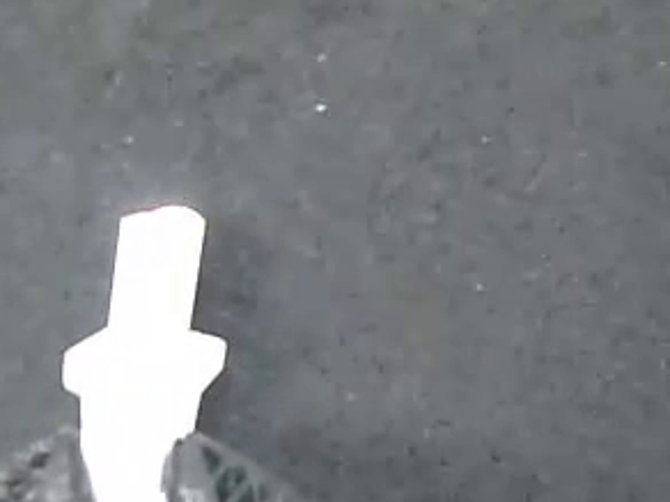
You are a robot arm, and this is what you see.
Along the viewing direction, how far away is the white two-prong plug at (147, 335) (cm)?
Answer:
11.7
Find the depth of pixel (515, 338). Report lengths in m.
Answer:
0.139
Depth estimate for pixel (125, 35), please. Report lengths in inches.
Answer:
5.0
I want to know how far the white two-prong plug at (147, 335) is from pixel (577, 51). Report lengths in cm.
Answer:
6.7
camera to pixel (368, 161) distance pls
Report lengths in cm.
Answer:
13.5
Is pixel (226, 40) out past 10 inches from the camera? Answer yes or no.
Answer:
No
